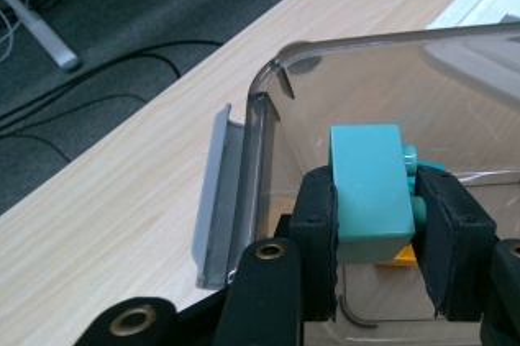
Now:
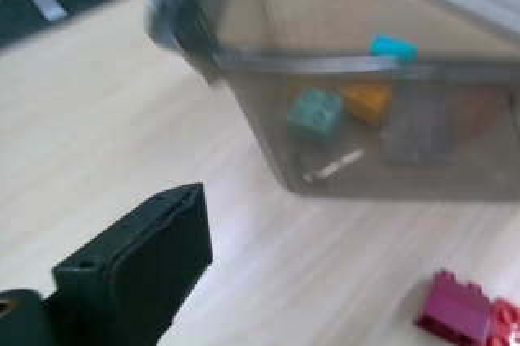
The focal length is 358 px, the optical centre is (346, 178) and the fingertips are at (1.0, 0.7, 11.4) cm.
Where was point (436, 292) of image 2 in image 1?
out of view
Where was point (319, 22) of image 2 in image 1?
[342, 117]
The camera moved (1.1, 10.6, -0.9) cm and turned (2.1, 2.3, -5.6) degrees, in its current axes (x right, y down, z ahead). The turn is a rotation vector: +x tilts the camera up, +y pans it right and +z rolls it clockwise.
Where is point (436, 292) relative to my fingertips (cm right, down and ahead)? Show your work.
In image 1: out of view, so can't triangulate
Estimated depth ≈ 17.9 cm
Right of the camera = (x - centre x) · depth / focal length = (436 - 346) · 17.9 / 358 = 4.5 cm
Down from the camera = (y - centre y) · depth / focal length = (292 - 178) · 17.9 / 358 = 5.7 cm
Offset = (right, down, depth) - fingertips = (4.5, 5.7, 17.9) - (1.0, 0.7, 11.4) = (3.5, 5.0, 6.5) cm
Between the fingers? no
